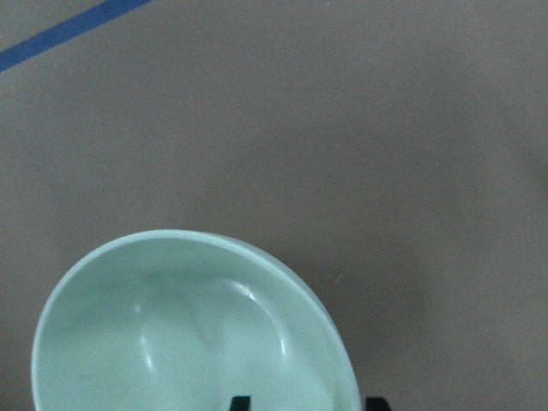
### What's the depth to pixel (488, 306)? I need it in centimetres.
17.4 centimetres.

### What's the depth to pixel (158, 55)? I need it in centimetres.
19.7 centimetres.

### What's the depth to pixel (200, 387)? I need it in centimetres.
19.0 centimetres.

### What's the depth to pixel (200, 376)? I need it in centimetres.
19.0 centimetres.

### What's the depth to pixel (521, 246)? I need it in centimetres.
16.8 centimetres.

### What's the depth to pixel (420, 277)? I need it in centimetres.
17.9 centimetres.

